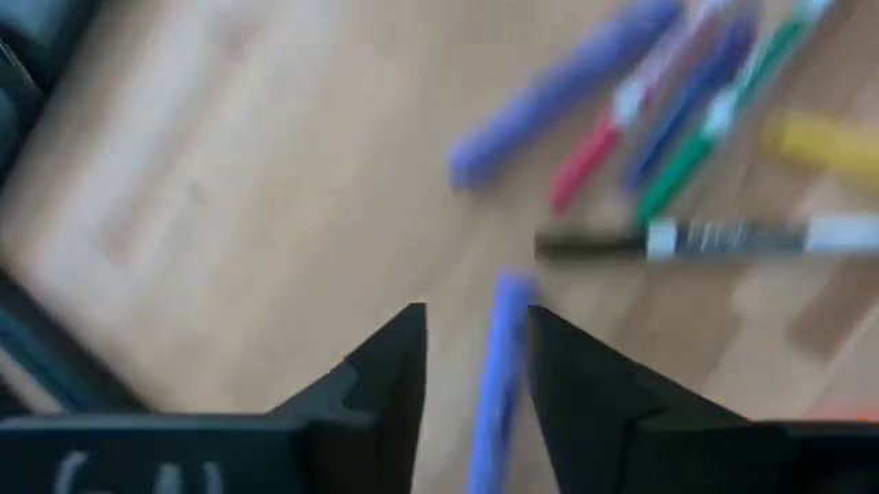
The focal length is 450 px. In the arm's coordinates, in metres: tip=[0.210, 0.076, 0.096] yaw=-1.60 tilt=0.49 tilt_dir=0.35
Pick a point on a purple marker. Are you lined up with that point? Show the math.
Purple marker: pixel (517, 287)
Going straight down, the gripper lands at: (507, 313)
Gap right in the image ≈ 0.004 m
Gap up in the image ≈ 0.012 m
Image right, in the arm's axes = (cos(yaw), sin(yaw)) = (cos(-1.60), sin(-1.60)) = (-0.029, -1.000)
Image up, in the arm's axes = (-sin(yaw), cos(yaw)) = (1.000, -0.029)
Move = gap right × image right + gap up × image up = 0.004 × (-0.029, -1.000) + 0.012 × (1.000, -0.029) = (0.012, -0.004) m
Goal = tip + move = (0.210, 0.076) + (0.012, -0.004) = (0.222, 0.072) m
Length of the move = √(0.012² + (-0.004)²) = 0.013 m
Lined up (within 0.02 m)? 0.013 < 0.02, so yes
